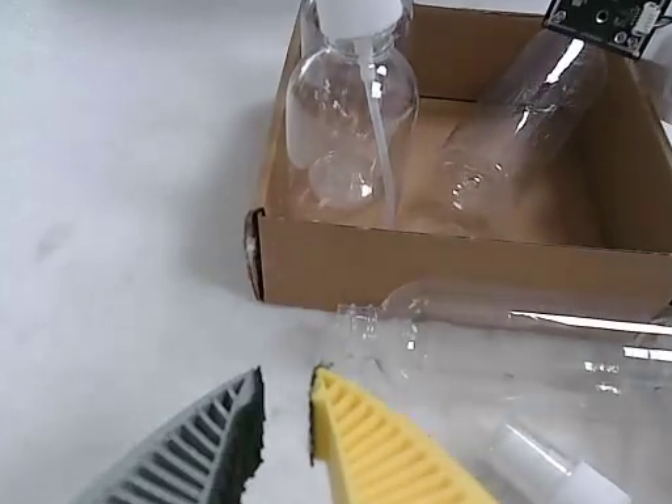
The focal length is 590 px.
Q: Could you figure out which of the spot at pixel <430, 111> and the spot at pixel <502, 382> is farther away?
A: The spot at pixel <430, 111>, by depth.
Q: Could you figure out which of the spot at pixel <482, 327> and the spot at pixel <575, 206> is farther away?
A: The spot at pixel <575, 206>, by depth.
Q: Could you figure out which of the spot at pixel <392, 313> and the spot at pixel <550, 174> is farther away?
A: The spot at pixel <550, 174>, by depth.
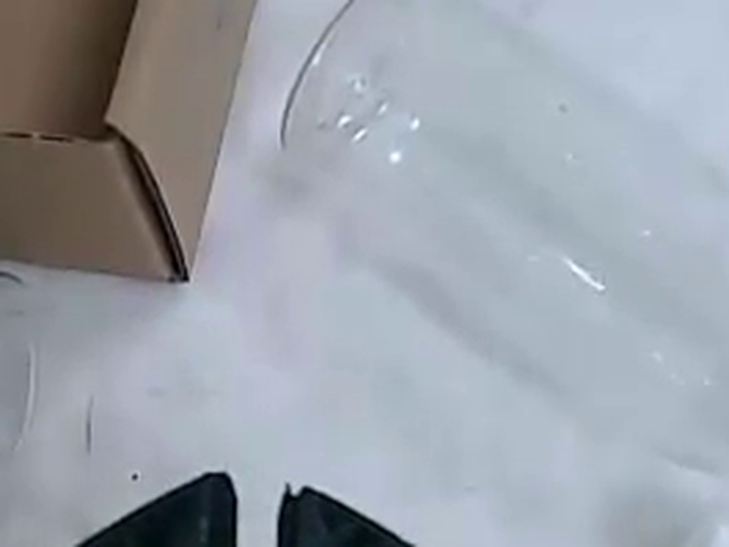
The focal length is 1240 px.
Q: Could you figure out which of the spot at pixel <122, 355> and the spot at pixel <103, 180> is farther away?
A: The spot at pixel <122, 355>, by depth.
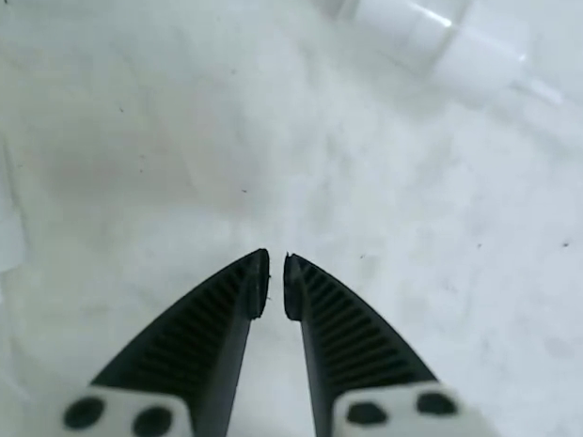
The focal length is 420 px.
Q: Could you figure out which of the spot at pixel <485, 157> and the spot at pixel <329, 261> is farther away?
A: The spot at pixel <329, 261>, by depth.
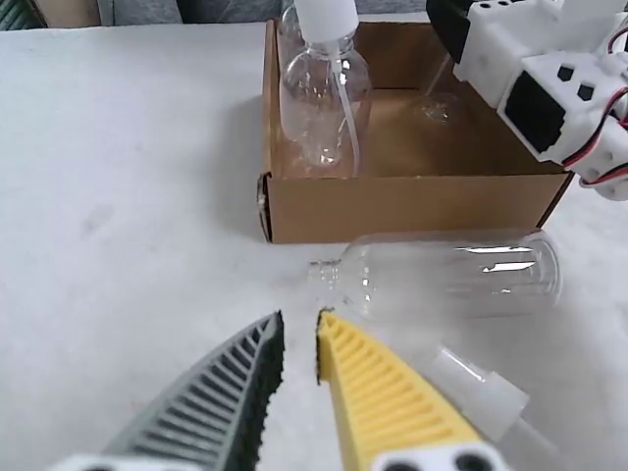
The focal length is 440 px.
Q: Could you figure out which of the spot at pixel <31, 103> and the spot at pixel <238, 235> is farther away?
A: The spot at pixel <31, 103>, by depth.
